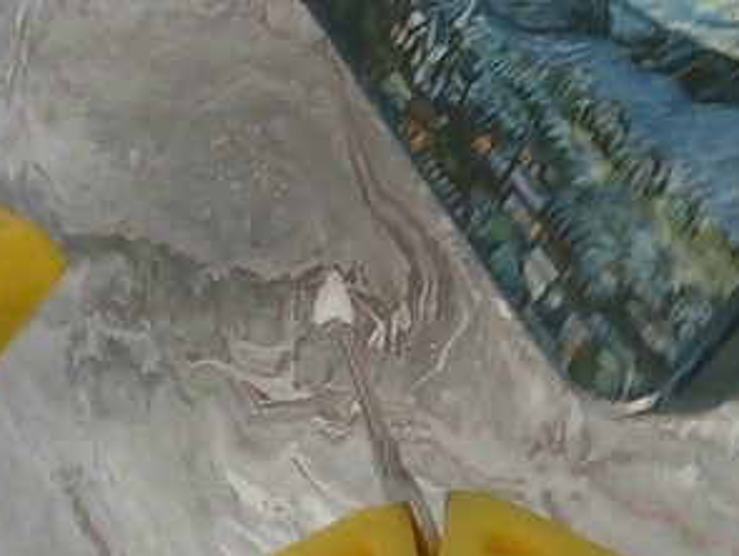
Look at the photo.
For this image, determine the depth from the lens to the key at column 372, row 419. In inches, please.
11.6

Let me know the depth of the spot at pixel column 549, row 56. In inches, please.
5.9

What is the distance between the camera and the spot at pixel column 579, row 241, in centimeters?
14.3

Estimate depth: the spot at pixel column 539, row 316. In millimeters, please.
148

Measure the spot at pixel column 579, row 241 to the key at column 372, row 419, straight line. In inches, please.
6.3

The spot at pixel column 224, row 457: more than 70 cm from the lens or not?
No

